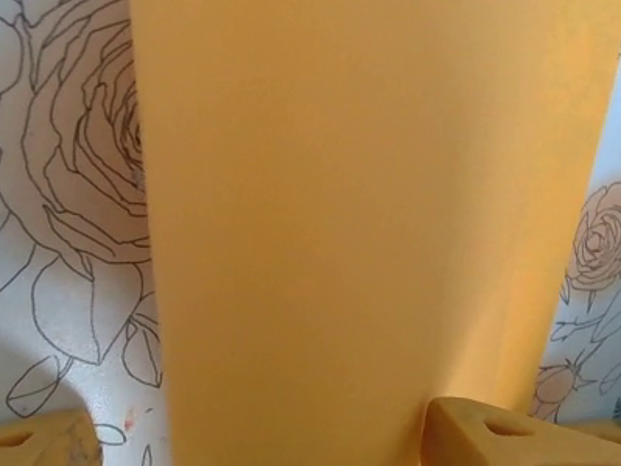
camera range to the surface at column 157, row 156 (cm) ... 8
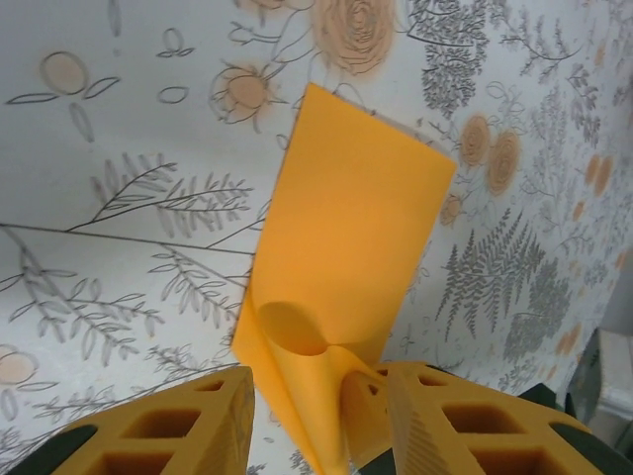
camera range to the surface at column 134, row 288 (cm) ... 12
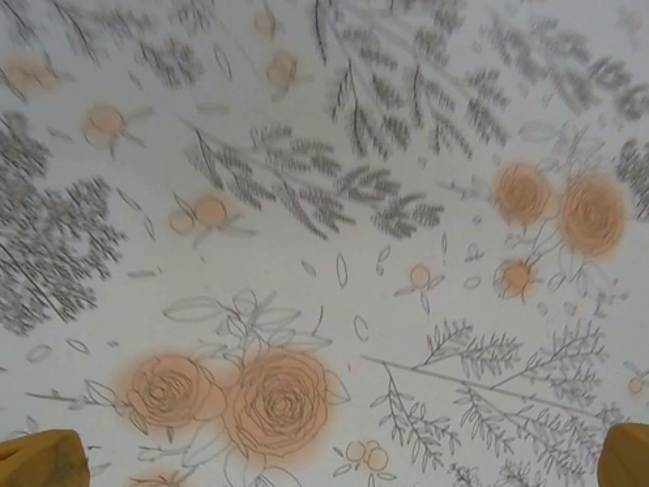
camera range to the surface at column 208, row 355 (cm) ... 19
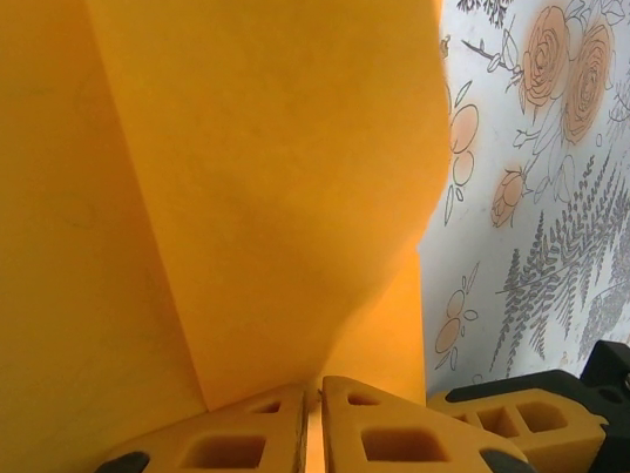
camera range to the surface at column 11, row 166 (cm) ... 5
